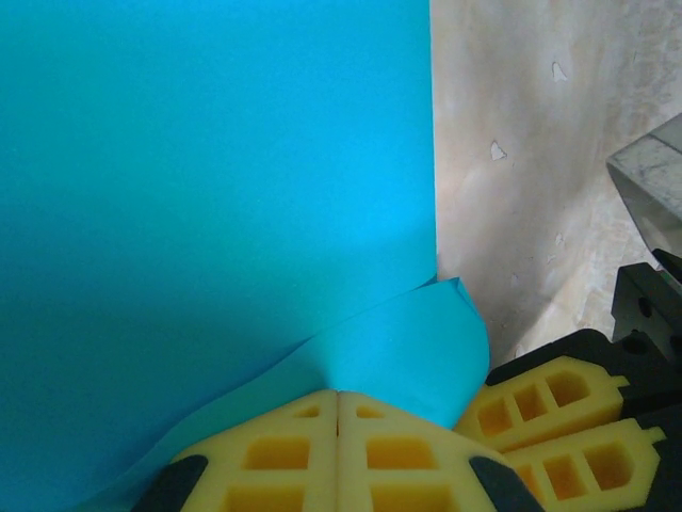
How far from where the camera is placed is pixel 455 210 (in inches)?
4.71

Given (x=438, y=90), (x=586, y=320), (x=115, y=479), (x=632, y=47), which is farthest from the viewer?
(x=586, y=320)

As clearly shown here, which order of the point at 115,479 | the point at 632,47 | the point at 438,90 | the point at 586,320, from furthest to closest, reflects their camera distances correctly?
the point at 586,320
the point at 632,47
the point at 438,90
the point at 115,479

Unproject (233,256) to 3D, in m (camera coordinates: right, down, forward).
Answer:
(-0.016, -0.001, 0.069)

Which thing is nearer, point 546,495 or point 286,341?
point 286,341

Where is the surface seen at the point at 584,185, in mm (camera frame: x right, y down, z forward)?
(123, -37, 204)

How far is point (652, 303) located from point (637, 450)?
4.6 centimetres

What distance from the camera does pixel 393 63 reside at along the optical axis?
8.9cm

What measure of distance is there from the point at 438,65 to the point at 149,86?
0.07m

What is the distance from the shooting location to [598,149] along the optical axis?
20.8 centimetres

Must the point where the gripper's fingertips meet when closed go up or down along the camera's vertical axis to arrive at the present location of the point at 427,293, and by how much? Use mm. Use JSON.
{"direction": "up", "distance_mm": 25}

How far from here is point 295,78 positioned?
0.07 metres

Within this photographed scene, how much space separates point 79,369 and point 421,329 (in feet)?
0.26

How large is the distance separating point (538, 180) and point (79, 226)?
15.6 centimetres

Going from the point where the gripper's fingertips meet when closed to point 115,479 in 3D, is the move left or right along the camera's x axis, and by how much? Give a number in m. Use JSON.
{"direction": "left", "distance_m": 0.033}

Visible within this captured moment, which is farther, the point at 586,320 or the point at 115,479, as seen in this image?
the point at 586,320

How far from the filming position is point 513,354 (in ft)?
0.58

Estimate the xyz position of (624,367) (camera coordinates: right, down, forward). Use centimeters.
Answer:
(8.5, 3.1, 12.1)

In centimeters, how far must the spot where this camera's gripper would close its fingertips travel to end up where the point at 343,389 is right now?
0.5

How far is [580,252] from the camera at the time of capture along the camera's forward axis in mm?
220

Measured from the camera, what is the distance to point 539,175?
15.9 cm

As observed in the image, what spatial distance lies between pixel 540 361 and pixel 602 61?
0.14 meters

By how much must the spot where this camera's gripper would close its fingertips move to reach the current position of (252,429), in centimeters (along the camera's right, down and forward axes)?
(-1.5, -0.5, -2.1)

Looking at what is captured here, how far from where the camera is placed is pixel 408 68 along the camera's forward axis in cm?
9.3

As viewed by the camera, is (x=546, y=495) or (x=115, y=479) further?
(x=546, y=495)

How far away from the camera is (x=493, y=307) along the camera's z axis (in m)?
0.15
